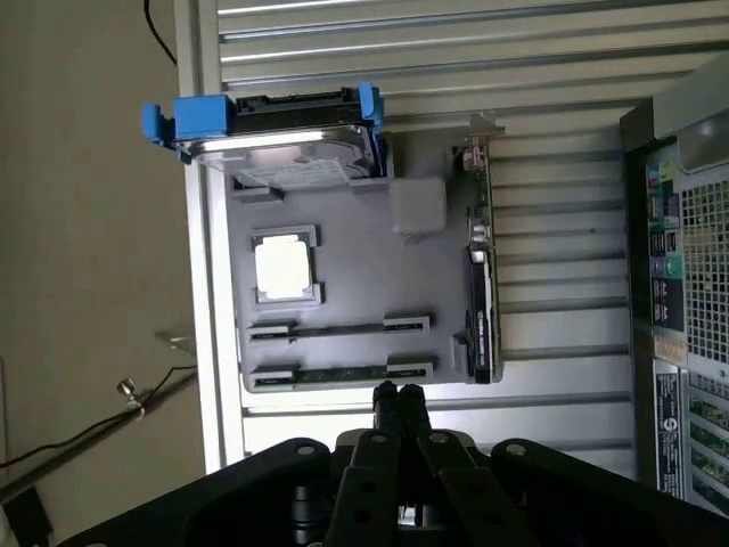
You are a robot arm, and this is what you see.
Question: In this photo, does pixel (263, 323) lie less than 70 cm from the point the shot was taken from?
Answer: Yes.

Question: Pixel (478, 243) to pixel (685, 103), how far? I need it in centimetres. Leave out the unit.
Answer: 15.0

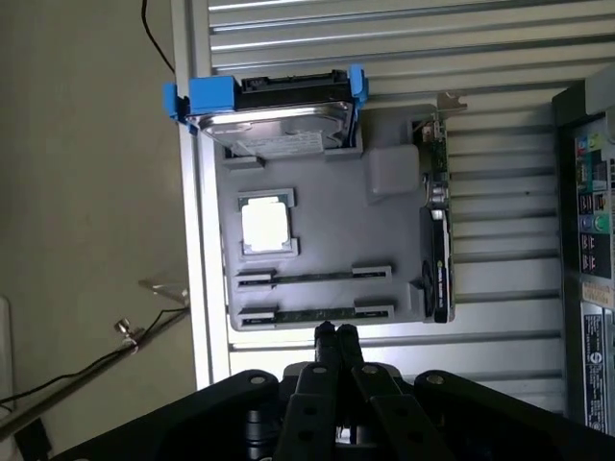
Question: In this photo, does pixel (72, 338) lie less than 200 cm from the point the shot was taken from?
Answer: Yes.

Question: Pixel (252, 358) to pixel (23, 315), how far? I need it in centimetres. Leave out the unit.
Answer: 134.6

